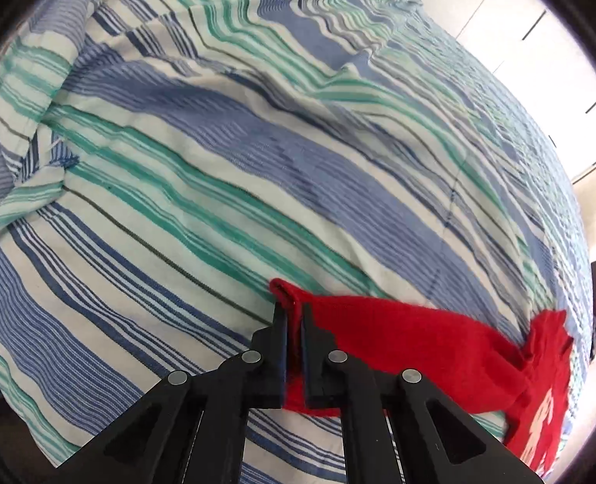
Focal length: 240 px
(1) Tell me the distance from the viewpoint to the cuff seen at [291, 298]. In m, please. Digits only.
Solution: 0.115
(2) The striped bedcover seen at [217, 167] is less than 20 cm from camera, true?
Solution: Yes
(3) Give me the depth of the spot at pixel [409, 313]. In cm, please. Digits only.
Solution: 11.8
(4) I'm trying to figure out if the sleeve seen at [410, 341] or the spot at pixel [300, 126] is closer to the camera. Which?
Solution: sleeve seen at [410, 341]
